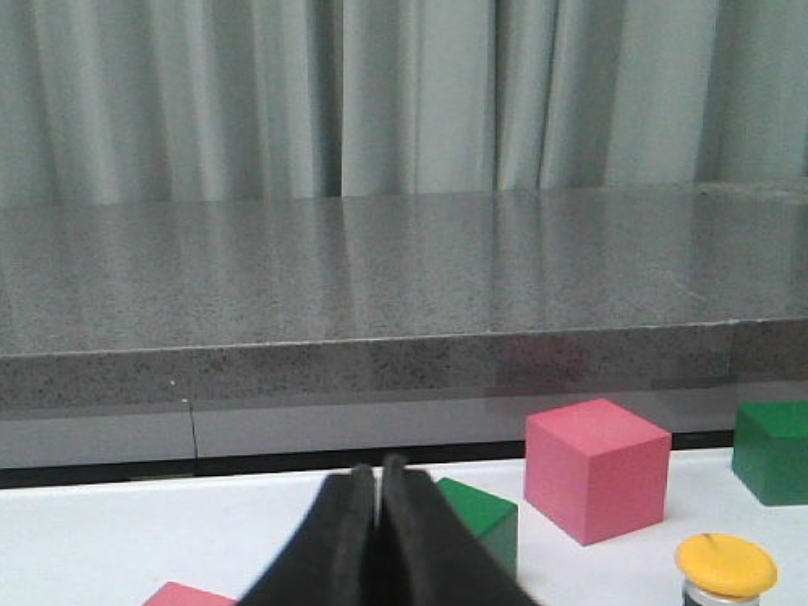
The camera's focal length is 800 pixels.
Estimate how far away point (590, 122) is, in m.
1.117
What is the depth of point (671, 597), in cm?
41.9
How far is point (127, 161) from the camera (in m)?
1.110
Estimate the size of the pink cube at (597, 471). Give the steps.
Real size ≈ 8.8 cm
Edges: (595, 542), (600, 399)
Apparent size = sqrt((600 - 595)^2 + (542 - 399)^2) = 143 px
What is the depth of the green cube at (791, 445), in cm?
51.0
